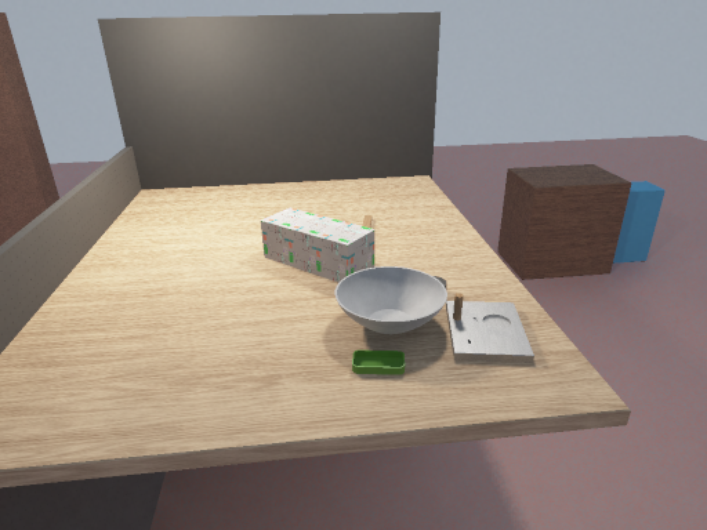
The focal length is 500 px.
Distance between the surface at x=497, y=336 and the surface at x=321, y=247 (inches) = 15
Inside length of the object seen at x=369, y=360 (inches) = 3
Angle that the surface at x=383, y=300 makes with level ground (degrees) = 39
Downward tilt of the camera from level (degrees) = 26
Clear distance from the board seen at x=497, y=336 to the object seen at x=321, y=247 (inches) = 8
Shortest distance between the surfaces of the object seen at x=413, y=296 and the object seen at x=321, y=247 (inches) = 2
